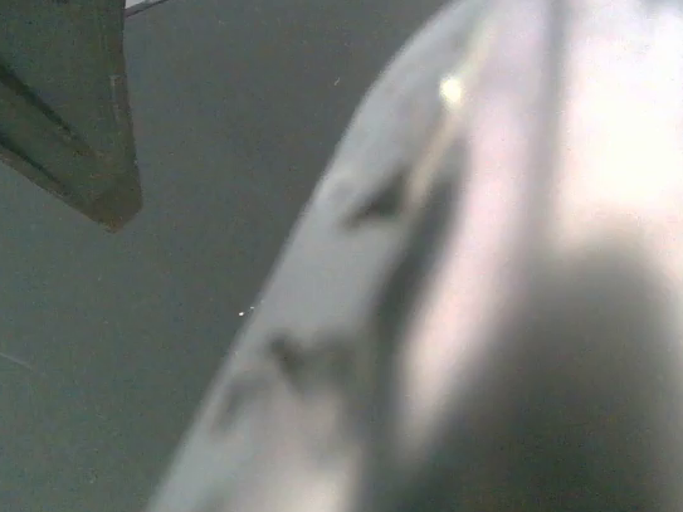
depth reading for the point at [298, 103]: 35.8 centimetres
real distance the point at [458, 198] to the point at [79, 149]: 23.1 centimetres
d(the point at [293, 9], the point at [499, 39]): 15.7 centimetres
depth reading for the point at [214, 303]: 27.4 centimetres
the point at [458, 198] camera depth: 31.5 centimetres
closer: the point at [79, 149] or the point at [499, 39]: The point at [79, 149]
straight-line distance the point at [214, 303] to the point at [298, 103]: 15.5 centimetres
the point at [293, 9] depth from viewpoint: 41.6 centimetres
